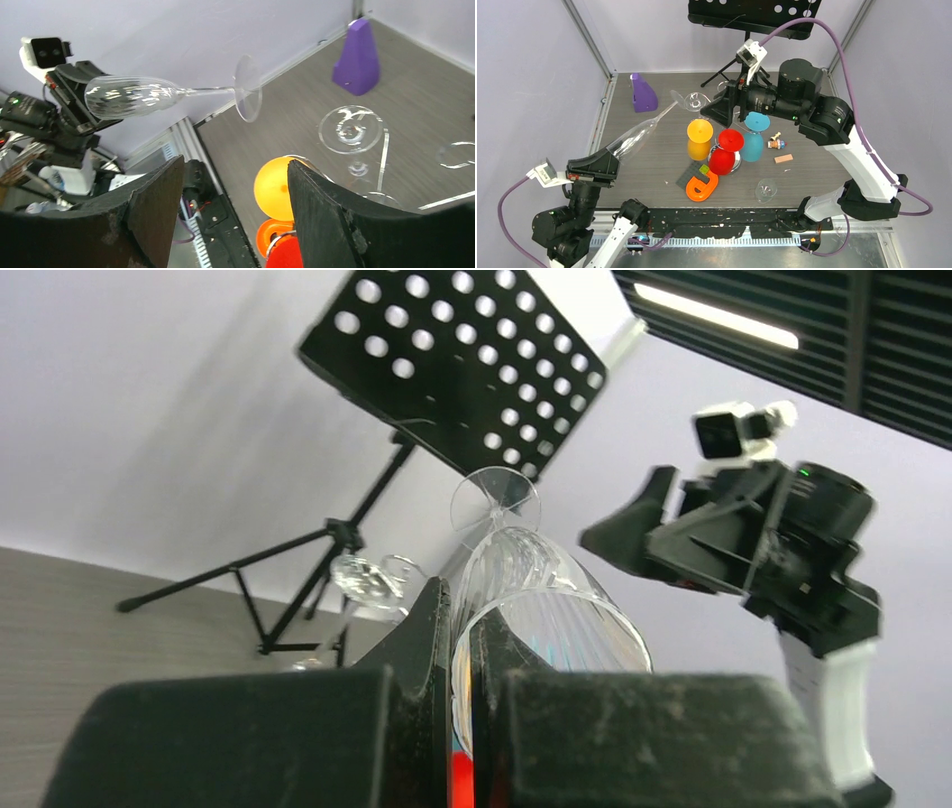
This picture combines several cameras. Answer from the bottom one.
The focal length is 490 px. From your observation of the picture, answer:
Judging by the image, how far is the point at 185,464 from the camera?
73.7 cm

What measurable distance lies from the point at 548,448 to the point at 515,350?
0.537ft

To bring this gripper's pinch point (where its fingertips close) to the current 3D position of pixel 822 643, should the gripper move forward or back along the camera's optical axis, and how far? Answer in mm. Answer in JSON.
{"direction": "forward", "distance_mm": 276}

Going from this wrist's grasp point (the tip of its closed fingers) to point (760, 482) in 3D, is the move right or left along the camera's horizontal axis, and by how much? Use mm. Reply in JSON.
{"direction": "right", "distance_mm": 204}

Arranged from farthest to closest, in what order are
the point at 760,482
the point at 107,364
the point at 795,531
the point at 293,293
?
1. the point at 293,293
2. the point at 107,364
3. the point at 795,531
4. the point at 760,482

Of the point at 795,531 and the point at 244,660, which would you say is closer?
the point at 795,531

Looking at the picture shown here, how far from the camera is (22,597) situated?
595 millimetres

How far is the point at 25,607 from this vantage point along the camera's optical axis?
0.584 metres

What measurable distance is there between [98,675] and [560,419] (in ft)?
2.300

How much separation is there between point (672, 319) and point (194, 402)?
3.756 meters

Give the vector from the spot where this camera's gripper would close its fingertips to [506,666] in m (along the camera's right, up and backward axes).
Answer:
(0.008, -0.004, 0.064)

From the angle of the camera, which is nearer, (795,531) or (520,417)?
(795,531)

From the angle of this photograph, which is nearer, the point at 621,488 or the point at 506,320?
the point at 506,320

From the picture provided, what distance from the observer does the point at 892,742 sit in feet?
2.357

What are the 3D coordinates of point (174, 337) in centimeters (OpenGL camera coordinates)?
(-40.2, 27.0, -64.0)

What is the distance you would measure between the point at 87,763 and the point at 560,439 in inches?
30.46

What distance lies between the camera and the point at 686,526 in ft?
1.073

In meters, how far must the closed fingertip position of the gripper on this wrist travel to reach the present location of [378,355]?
0.518

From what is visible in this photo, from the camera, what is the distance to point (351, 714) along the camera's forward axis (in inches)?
1.51

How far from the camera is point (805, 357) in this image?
125.13 inches

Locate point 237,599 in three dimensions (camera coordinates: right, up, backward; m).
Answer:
(-0.431, -0.109, -0.876)

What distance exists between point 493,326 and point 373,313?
0.533 feet

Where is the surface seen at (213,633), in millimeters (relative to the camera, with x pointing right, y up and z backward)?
(-415, -147, -764)

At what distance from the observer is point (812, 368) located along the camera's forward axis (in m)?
3.185

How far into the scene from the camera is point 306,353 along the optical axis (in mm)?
554

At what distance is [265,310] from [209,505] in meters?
0.323

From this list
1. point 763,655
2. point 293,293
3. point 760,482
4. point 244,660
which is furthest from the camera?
point 763,655
